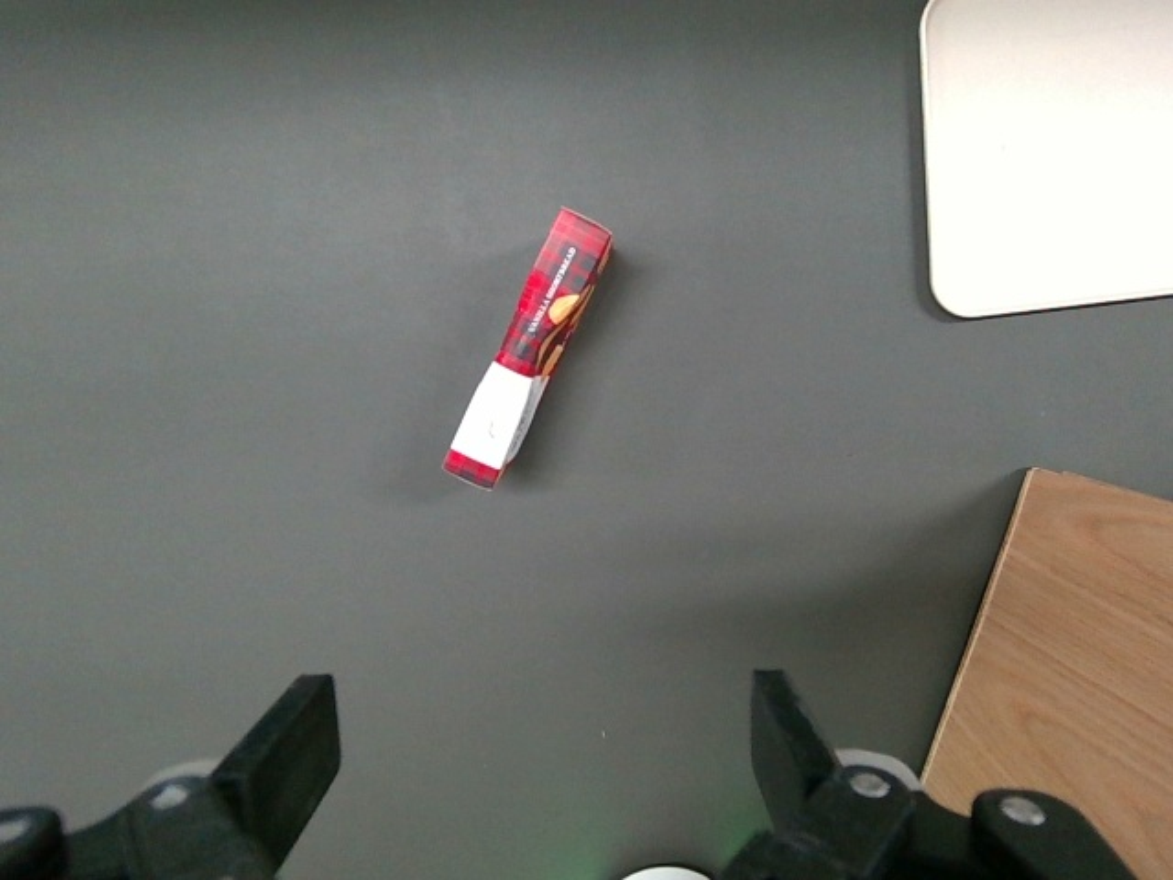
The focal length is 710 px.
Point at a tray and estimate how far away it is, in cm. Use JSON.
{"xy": [1045, 147], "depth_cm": 58.2}
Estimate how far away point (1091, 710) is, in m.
0.484
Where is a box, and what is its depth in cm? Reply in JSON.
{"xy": [528, 351], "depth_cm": 51.0}
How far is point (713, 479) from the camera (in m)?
0.630
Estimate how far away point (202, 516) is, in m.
0.642
